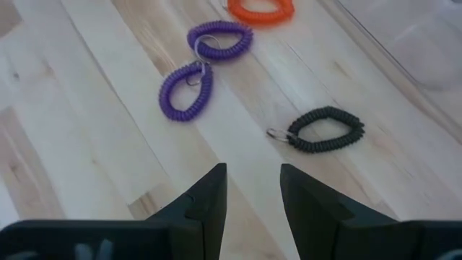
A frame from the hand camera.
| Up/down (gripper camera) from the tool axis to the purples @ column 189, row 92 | up |
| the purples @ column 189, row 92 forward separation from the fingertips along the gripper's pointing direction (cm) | 11.2 |
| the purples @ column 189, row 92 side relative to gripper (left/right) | left |
